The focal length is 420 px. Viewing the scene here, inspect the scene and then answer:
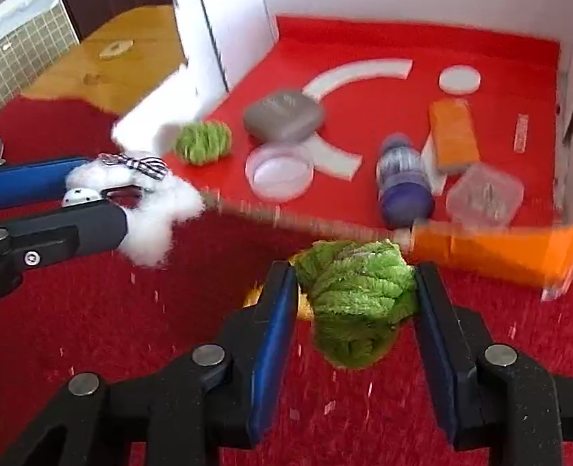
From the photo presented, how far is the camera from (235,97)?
319mm

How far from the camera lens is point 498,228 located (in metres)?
0.201

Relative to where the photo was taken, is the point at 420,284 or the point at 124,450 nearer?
the point at 124,450

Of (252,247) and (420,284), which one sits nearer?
(420,284)

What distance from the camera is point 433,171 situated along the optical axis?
0.776 ft

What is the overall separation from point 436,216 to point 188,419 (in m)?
0.186

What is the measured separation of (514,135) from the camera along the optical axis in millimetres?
239

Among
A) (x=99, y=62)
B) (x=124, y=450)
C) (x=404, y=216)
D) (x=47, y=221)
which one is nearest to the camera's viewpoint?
(x=124, y=450)

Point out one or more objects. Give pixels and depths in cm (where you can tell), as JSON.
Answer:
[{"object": "white plush toy", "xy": [163, 212]}, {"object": "green fuzzy ball", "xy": [358, 302], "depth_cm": 10.0}]

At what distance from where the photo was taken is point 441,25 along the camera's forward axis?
0.928 ft

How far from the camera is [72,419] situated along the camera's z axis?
0.066 metres

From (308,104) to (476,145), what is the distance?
0.114 metres

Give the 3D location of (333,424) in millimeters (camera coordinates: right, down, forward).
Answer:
(19, 88, 178)

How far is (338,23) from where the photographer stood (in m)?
0.314

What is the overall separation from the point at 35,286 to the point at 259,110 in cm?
20.4

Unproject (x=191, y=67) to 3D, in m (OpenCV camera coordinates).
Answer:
(-0.070, -0.114, 0.275)

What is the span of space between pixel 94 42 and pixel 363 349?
0.584m

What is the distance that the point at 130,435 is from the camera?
0.074m
